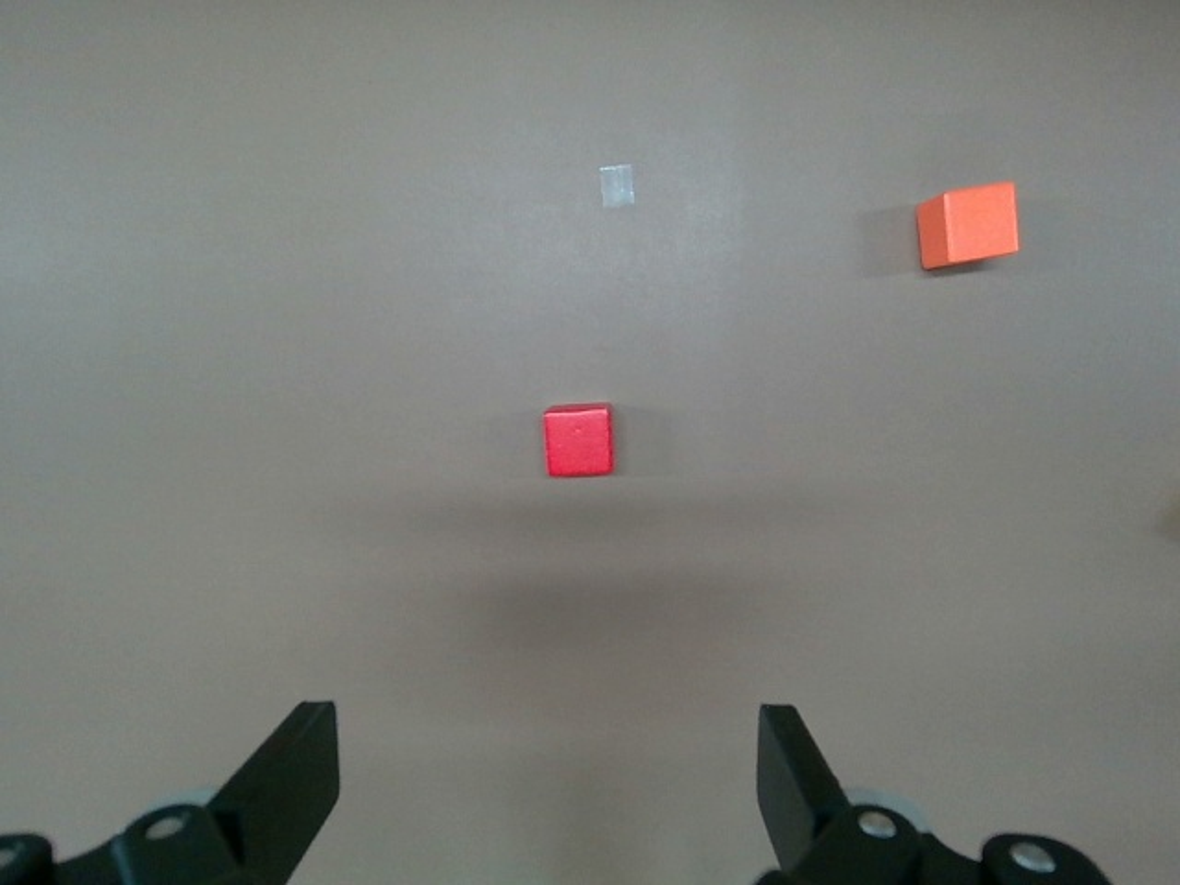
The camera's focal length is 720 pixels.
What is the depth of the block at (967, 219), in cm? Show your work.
Actual span ≈ 5.1 cm
Edge pixels: (961, 188), (975, 261)
Apparent span = sqrt((975 - 961)^2 + (261 - 188)^2) = 74 px
Depth = focal length * actual span / apparent span = 720 * 5.1 / 74 = 49.6 cm
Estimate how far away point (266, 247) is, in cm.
56.1
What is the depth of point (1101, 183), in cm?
53.5
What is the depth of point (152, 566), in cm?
60.6
